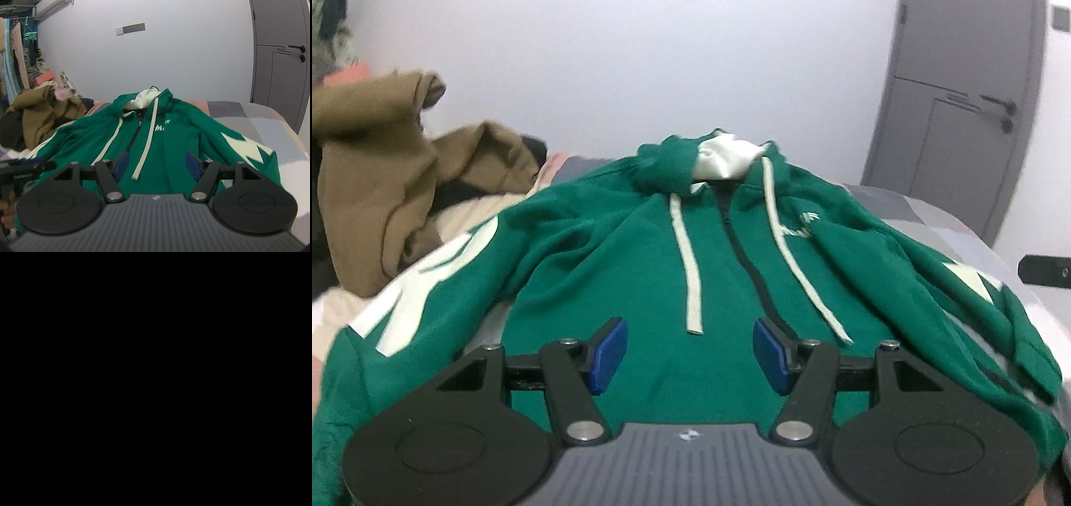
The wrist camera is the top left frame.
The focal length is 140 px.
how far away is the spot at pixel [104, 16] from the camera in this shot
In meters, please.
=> approx. 1.36 m
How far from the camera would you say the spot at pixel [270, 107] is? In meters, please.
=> approx. 1.15 m
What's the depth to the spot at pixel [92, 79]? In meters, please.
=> approx. 1.77 m
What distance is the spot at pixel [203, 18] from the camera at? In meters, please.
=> approx. 1.27 m
